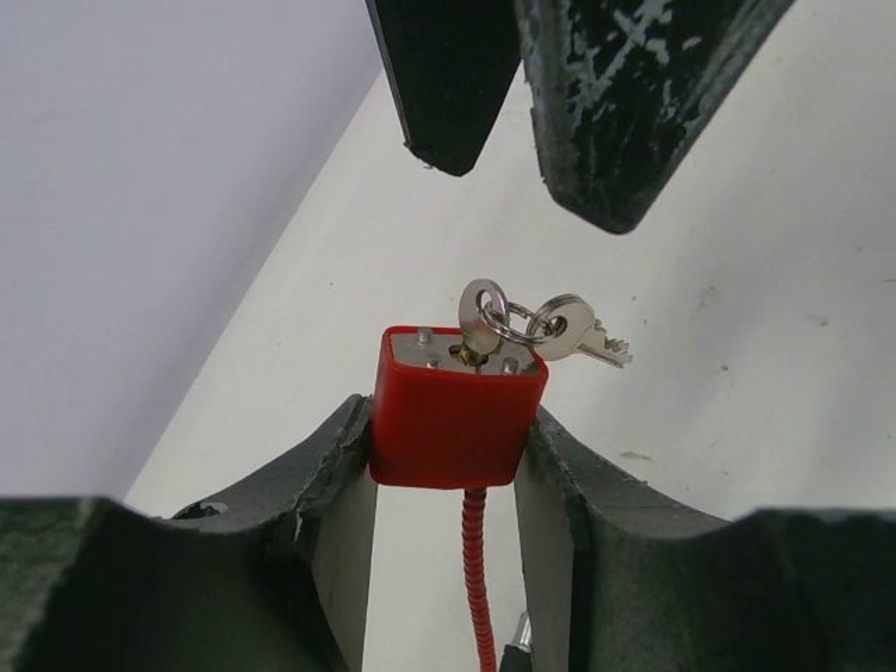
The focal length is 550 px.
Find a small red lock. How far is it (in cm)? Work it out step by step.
Pixel: (452, 420)
Opposite edges: (375, 400), (531, 422)
Span in pixels = sqrt((531 - 375)^2 + (422 - 400)^2) = 158 px
Physical span: about 3.3 cm
Depth = focal length * physical span / span in pixels = 550 * 3.3 / 158 = 11.5 cm
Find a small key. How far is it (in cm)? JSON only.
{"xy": [580, 329], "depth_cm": 11.3}
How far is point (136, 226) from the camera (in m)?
0.538
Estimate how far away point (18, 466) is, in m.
0.527
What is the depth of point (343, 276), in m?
0.484
